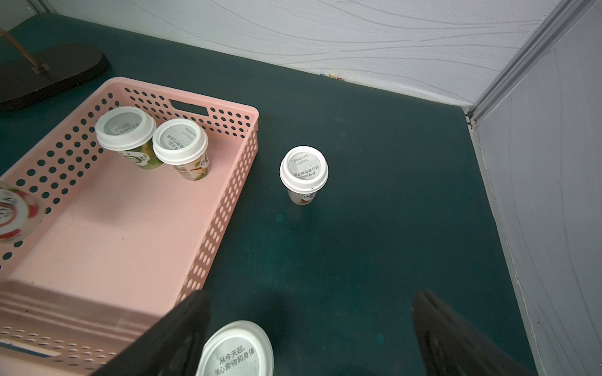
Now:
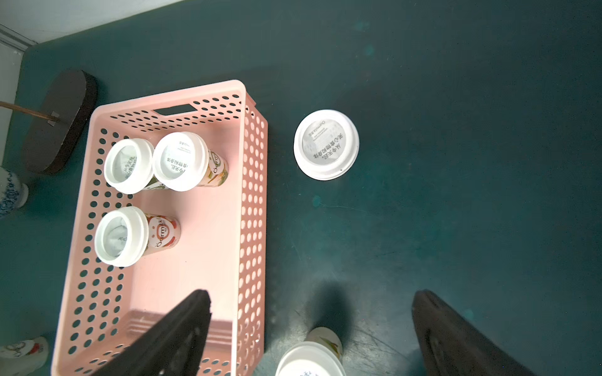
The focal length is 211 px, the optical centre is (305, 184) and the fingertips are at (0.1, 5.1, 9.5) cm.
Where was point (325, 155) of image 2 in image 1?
[302, 176]
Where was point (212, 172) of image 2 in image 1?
[199, 163]
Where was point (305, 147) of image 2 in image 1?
[290, 166]
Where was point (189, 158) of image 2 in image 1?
[188, 143]
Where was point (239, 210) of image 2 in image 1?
[219, 200]
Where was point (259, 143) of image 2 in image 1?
[249, 158]
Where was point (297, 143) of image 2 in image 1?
[284, 161]
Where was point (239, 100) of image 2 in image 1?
[248, 122]
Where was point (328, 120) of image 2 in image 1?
[311, 154]
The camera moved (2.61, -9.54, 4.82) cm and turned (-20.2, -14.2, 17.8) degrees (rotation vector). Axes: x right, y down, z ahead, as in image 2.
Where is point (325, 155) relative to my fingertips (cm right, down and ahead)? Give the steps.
In image 1: (302, 176)
Lens distortion: small
With the camera's turn undone = (302, 176) rotated by (20.2, 14.2, -17.8) degrees = (342, 89)
Shift in y = 89 - 155 = -66 px
Pixels from centre = 89 - 184 = -95 px
Depth = (focal length * move down - pixels from centre * move ahead) / shift = (211 * (-9.54) - (-95) * 4.82) / (-66) = (-2012.94 - (-457.9)) / (-66) = -1555.04 / (-66) = 23.6 cm
Right of the camera ~ 2.2 cm
Down from the camera ~ -3.0 cm
Offset = (right, down, depth) - fingertips = (2.2, -3.0, 23.6) - (0.1, 5.1, 9.5) = (2.1, -8.1, 14.1) cm
Between the fingers? no
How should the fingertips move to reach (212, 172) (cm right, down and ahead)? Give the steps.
In image 1: (199, 163)
Lens distortion: small
With the camera's turn undone = (199, 163) rotated by (20.2, 14.2, -17.8) degrees = (240, 115)
Shift in y = 115 - 172 = -57 px
Pixels from centre = 115 - 184 = -69 px
Depth = (focal length * move down - pixels from centre * move ahead) / shift = (211 * (-9.54) - (-69) * 4.82) / (-57) = (-2012.94 - (-332.58)) / (-57) = -1680.36 / (-57) = 29.5 cm
Right of the camera ~ -13.1 cm
Down from the camera ~ -1.5 cm
Offset = (right, down, depth) - fingertips = (-13.1, -1.5, 29.5) - (0.1, 5.1, 9.5) = (-13.2, -6.6, 20.0) cm
Between the fingers? no
